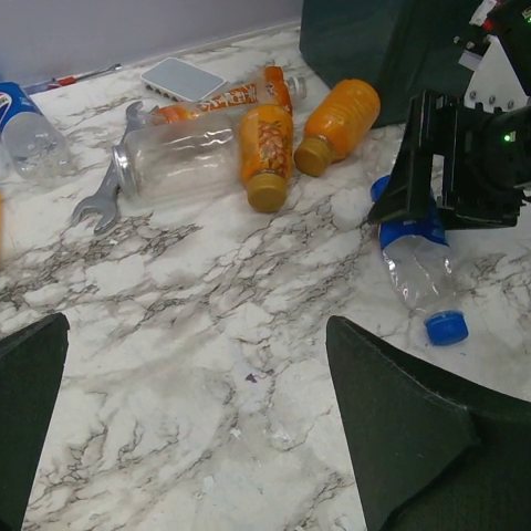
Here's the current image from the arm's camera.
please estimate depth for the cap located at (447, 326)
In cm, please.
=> In this image, the depth of the cap located at (447, 326) is roughly 35.8 cm.
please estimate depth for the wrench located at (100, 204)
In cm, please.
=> In this image, the depth of the wrench located at (100, 204) is roughly 46.2 cm.
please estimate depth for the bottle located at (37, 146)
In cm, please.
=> In this image, the depth of the bottle located at (37, 146) is roughly 46.7 cm.
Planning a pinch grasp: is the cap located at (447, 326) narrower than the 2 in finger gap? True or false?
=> True
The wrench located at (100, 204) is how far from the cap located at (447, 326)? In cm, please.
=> A straight line from the cap located at (447, 326) to the wrench located at (100, 204) would be 35.3 cm long.
